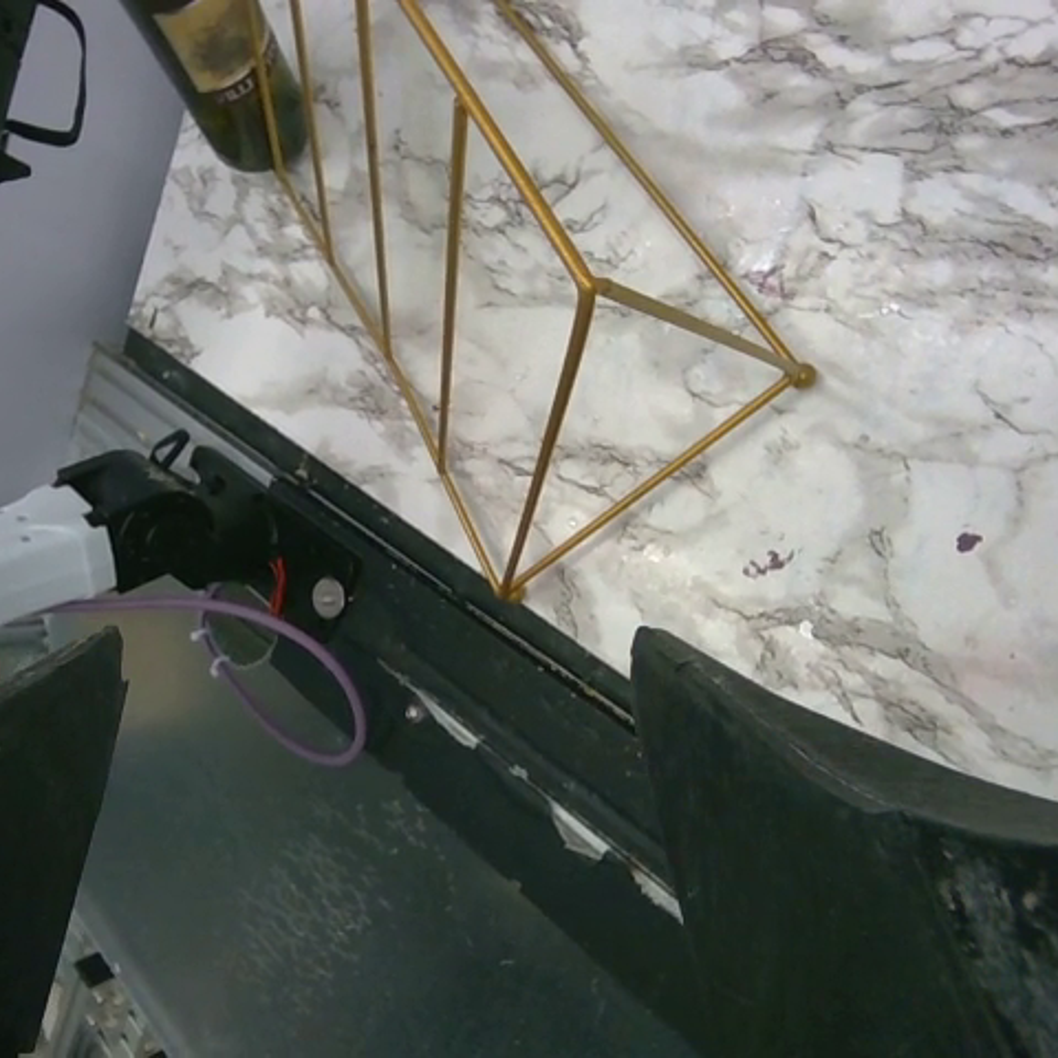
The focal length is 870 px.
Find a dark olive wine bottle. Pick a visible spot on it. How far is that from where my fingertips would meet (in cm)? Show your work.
Where the fingertips would meet: pixel (373, 648), depth ≈ 14.9 cm
Dark olive wine bottle: pixel (208, 38), depth ≈ 50.3 cm
Ahead = object depth − fingertip depth = 50.3 − 14.9 = 35.4 cm
Right of the fingertips ≈ -11.1 cm
Down from the fingertips ≈ -31.1 cm
Total distance = √(ahead² + right² + down²) = √(35.4² + (-11.1)² + (-31.1)²) = 48.4 cm
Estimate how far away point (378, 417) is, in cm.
57.3
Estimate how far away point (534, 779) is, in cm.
49.8
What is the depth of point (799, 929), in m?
0.084
